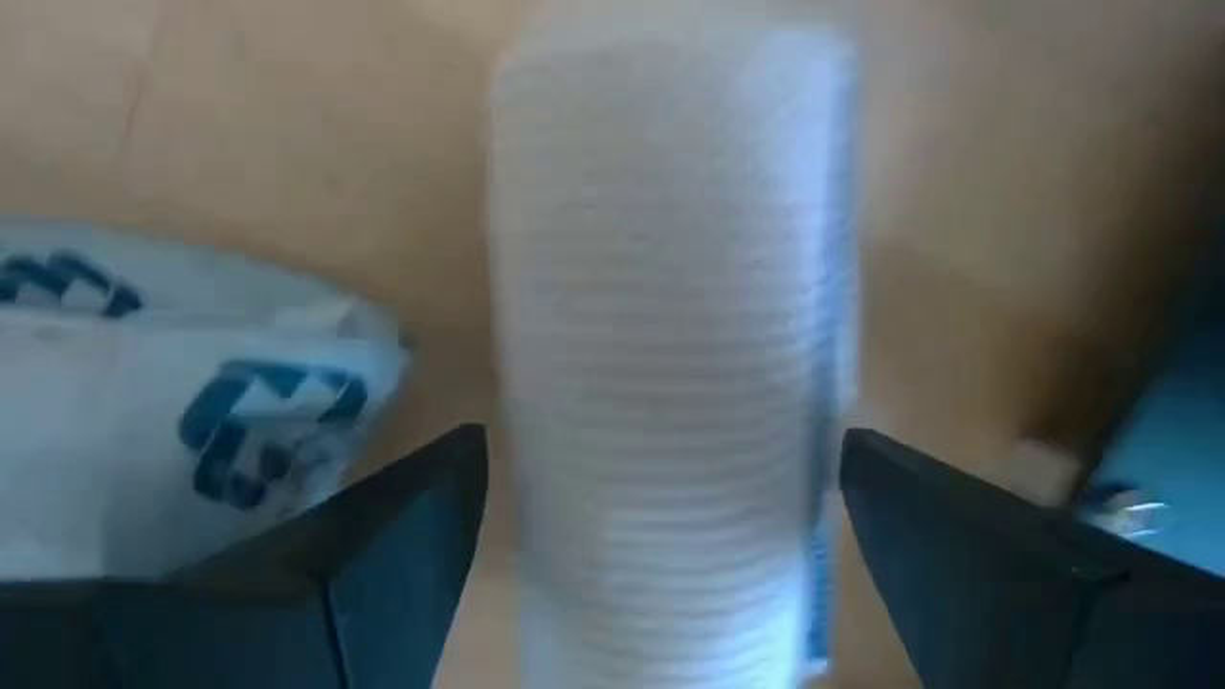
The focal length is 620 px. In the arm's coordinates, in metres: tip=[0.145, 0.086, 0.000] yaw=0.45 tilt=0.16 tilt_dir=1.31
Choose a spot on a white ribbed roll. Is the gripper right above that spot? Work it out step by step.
White ribbed roll: pixel (668, 345)
Where the gripper would land: (670, 449)
Offset right in the picture ≈ -0.003 m
Offset up in the picture ≈ 0.022 m
Picture right, in the arm's axes = (cos(yaw), sin(yaw)) = (cos(0.45), sin(0.45)) = (0.900, 0.435)
Picture up, in the arm's axes = (-sin(yaw), cos(yaw)) = (-0.435, 0.900)
Move = offset right * picture right + offset up * picture up = -0.003 * (0.900, 0.435) + 0.022 * (-0.435, 0.900) = (-0.012, 0.018) m
Goal = tip + move = (0.145, 0.086) + (-0.012, 0.018) = (0.133, 0.104) m
Distance to move = sqrt((-0.012)^2 + 0.018^2) = 0.022 m
Lined up (within 0.02 m)? 0.022 >= 0.02, so no
